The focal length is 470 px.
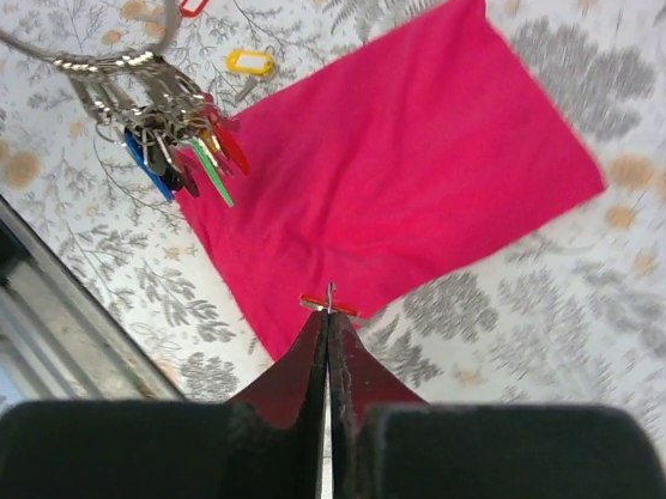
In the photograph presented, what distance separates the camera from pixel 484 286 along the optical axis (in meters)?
0.35

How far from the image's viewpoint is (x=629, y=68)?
15.07 inches

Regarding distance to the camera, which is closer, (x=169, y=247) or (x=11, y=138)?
(x=169, y=247)

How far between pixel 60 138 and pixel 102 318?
19.3cm

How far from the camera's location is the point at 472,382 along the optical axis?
32.9 centimetres

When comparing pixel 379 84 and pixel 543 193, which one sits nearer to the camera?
pixel 543 193

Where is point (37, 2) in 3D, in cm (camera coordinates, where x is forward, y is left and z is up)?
(51.7, 32.5, 27.2)

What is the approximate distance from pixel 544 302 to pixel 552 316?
0.038 feet

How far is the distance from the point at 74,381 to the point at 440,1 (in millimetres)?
459

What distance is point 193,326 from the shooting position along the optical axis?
1.233 ft

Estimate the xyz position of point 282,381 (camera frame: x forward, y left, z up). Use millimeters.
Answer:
(88, 10, -25)

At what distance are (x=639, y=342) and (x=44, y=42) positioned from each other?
61.6 centimetres

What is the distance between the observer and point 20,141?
462 millimetres

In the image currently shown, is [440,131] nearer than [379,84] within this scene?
Yes

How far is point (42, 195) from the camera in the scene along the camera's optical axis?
1.438 ft

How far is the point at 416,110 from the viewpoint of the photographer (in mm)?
383

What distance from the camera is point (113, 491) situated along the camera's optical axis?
0.03 metres

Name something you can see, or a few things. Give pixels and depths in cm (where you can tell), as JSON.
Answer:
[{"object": "yellow tag", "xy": [248, 60], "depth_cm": 44.3}, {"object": "small red-headed key", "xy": [331, 306]}]
